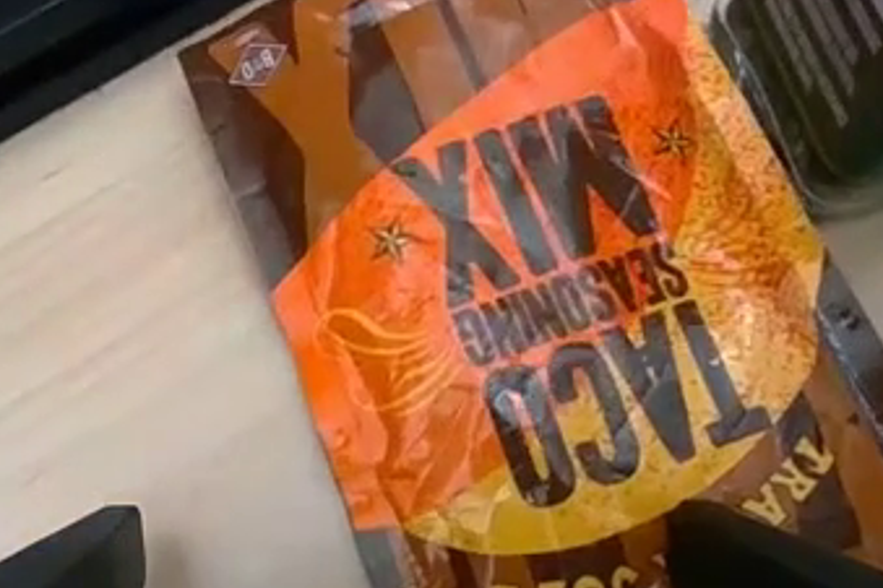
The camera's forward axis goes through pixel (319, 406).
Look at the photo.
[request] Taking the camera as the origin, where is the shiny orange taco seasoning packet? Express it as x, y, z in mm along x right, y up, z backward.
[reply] (34, 7, -106)
